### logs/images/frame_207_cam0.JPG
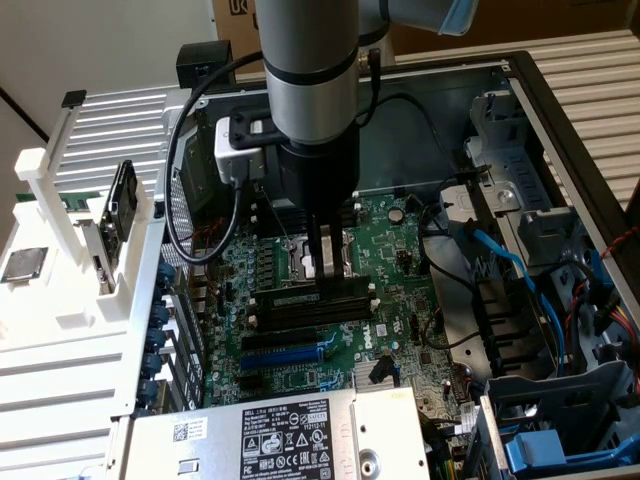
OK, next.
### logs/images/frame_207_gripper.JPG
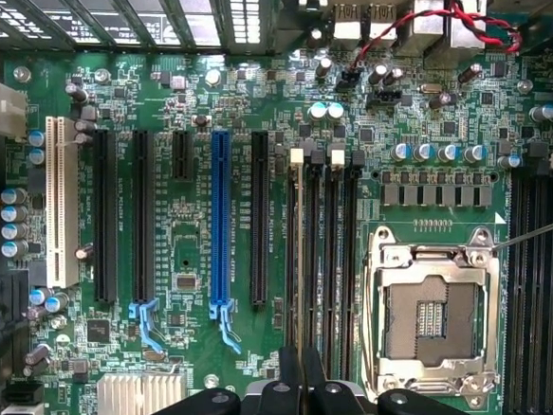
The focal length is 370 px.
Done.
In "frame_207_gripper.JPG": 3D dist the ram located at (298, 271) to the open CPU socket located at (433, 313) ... 8.1 centimetres
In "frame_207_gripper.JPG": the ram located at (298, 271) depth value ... 20.0 centimetres
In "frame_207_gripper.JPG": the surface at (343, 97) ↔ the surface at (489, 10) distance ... 8.4 centimetres
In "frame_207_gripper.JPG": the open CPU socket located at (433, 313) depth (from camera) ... 20.8 centimetres
